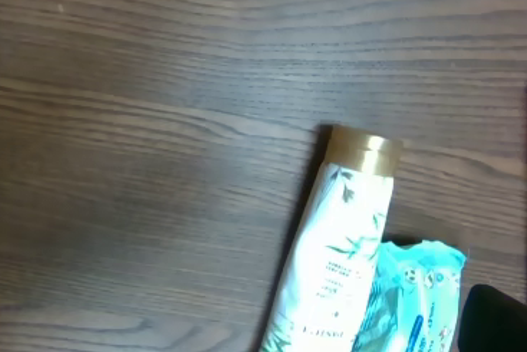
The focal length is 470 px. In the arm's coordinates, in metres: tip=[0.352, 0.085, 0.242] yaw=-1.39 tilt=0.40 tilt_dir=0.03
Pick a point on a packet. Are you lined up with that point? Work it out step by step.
Packet: pixel (401, 348)
Going straight down, the gripper lands at: (184, 173)
Error right in the image ~ 0.154 m
Error up in the image ~ -0.122 m
Image right, in the arm's axes = (cos(yaw), sin(yaw)) = (cos(-1.39), sin(-1.39)) = (0.180, -0.984)
Image up, in the arm's axes = (-sin(yaw), cos(yaw)) = (0.984, 0.180)
Move = error right * image right + error up * image up = 0.154 * (0.180, -0.984) + (-0.122) * (0.984, 0.180) = (-0.092, -0.173) m
New position = tip + move = (0.352, 0.085) + (-0.092, -0.173) = (0.260, -0.088) m
Distance to move = sqrt((-0.092)**2 + (-0.173)**2) = 0.196 m
Lined up (within 0.02 m)? 0.196 >= 0.02, so no
